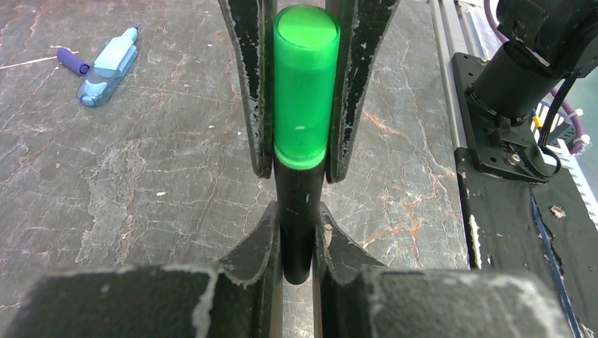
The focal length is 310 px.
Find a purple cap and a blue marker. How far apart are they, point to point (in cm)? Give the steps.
Purple cap: pixel (69, 60), depth: about 26.3 cm
Blue marker: pixel (113, 63), depth: about 26.5 cm
Gap across the image: about 3.7 cm
Depth gap = 26.5 - 26.3 = 0.2 cm
Total distance = sqrt(gap across the image^2 + depth gap^2) = sqrt(3.7^2 + 0.2^2) = 3.7 cm
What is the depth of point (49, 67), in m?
0.267
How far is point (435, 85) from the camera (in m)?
0.352
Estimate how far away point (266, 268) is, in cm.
7.1
